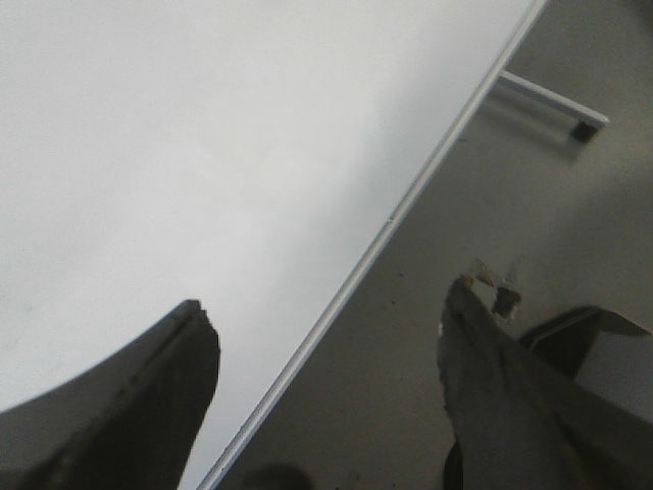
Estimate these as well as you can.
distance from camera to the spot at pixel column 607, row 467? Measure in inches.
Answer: 2.5
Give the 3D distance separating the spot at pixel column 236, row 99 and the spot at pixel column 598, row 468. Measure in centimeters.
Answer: 35.0
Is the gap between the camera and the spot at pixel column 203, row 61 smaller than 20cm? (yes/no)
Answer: No.
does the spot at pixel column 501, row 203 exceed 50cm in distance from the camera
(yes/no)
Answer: Yes.
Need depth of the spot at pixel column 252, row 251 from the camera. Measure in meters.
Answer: 0.418
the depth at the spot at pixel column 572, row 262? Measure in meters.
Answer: 1.154
